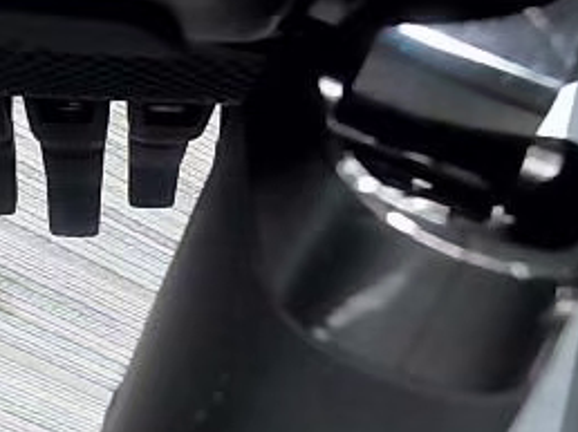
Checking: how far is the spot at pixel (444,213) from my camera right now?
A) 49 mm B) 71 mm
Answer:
B
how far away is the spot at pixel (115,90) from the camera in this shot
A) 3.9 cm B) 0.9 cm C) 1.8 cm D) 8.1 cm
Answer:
D
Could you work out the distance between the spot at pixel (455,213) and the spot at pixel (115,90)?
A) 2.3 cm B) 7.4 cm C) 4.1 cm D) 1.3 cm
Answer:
C
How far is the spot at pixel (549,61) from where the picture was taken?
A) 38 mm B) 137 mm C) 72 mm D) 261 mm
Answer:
C
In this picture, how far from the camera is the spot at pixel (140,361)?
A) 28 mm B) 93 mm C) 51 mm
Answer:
B
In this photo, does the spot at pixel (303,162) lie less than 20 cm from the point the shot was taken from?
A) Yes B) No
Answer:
A
